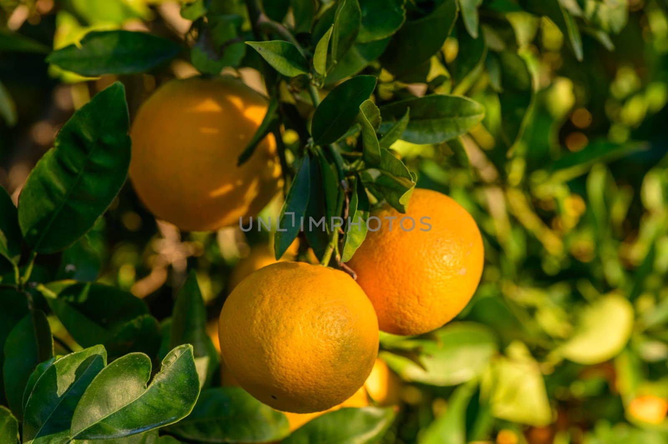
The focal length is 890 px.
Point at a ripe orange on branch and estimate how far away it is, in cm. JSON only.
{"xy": [299, 337], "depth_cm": 38.8}
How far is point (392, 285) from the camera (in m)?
0.43
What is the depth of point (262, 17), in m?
0.47
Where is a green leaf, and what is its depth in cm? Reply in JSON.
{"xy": [77, 173], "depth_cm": 43.8}
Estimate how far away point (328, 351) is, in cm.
39.1
